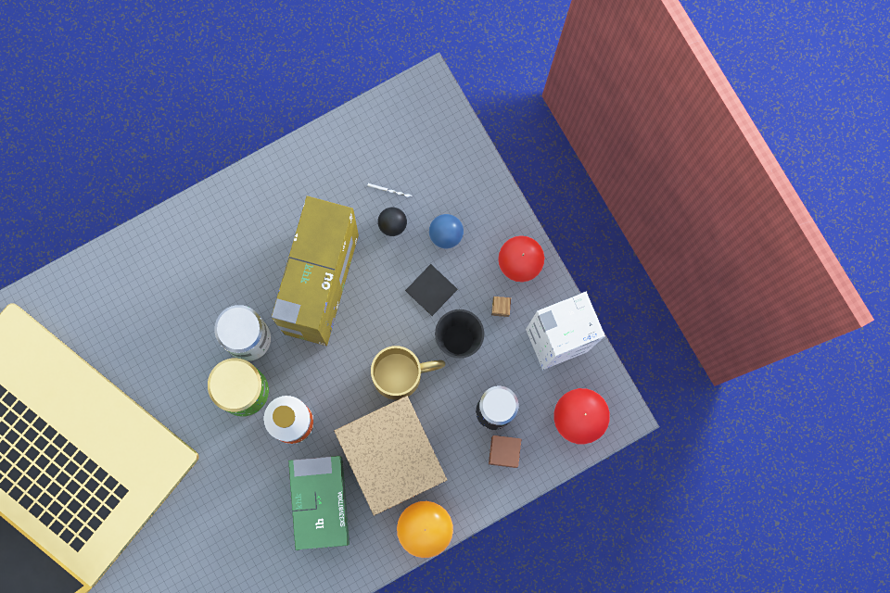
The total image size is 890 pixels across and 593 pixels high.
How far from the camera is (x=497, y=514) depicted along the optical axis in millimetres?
2062

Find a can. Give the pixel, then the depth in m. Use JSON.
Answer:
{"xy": [242, 333], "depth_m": 1.969}

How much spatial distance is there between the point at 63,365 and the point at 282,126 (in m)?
0.922

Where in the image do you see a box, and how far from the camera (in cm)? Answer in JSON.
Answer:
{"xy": [390, 455], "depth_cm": 198.7}

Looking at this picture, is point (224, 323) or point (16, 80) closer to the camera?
point (224, 323)

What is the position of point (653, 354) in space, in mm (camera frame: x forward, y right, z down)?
(2797, 405, 113)

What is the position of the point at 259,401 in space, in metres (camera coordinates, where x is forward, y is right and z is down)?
(2.004, -0.259, 0.147)

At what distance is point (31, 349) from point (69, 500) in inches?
8.84

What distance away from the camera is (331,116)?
2.141 meters

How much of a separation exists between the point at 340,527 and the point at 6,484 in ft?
1.587

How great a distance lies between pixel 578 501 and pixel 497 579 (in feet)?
0.700

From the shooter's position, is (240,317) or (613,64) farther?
(613,64)

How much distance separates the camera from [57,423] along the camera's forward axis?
80.91 inches

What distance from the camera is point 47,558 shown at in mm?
2013

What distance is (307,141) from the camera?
2135mm

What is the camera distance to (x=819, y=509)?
9.058 ft

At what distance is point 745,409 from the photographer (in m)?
2.786

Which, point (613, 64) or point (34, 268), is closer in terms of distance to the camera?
point (613, 64)

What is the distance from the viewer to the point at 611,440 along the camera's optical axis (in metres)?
2.080
